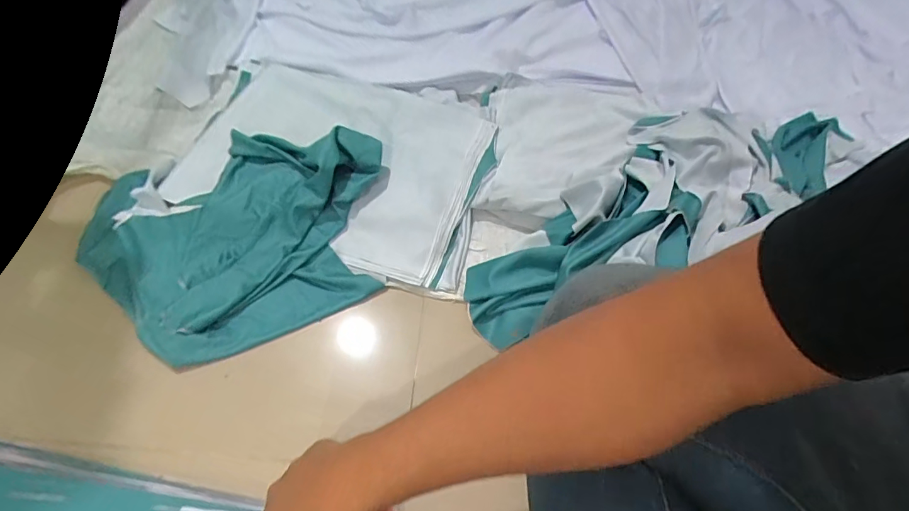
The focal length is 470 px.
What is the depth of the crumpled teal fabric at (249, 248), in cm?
58.6
